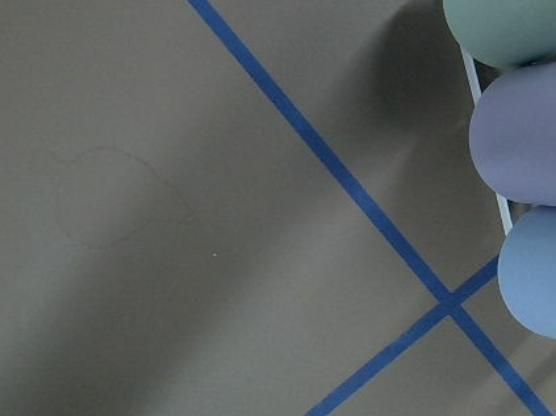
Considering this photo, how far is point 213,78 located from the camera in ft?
1.299

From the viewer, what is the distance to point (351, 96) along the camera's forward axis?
39.2cm

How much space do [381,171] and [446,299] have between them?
0.096 meters

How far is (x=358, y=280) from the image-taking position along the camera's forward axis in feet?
1.299

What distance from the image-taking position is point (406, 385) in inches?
15.61

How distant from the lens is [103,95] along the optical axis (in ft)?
1.311

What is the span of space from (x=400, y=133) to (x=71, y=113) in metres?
0.212

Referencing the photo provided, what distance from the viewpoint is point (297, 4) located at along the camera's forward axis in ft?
1.286

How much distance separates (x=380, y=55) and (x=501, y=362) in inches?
8.61

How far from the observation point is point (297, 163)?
1.297 ft

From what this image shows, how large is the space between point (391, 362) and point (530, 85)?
0.200m

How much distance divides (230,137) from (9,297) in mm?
177

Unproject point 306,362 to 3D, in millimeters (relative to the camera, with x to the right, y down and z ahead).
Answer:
(19, 102, 399)

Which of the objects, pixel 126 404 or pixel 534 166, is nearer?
pixel 534 166

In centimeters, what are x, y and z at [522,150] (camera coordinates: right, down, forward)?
(12.0, -2.9, 29.0)

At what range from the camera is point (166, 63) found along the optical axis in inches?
15.63

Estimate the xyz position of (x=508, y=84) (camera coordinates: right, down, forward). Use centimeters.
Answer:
(12.1, -6.5, 31.1)

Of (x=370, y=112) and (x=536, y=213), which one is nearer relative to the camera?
(x=536, y=213)

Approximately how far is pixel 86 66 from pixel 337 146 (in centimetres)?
16.8

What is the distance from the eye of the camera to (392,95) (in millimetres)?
391

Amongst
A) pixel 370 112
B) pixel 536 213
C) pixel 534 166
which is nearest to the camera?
pixel 534 166

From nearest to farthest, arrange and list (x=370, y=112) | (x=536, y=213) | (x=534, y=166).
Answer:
1. (x=534, y=166)
2. (x=536, y=213)
3. (x=370, y=112)

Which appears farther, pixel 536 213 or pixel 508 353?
pixel 508 353
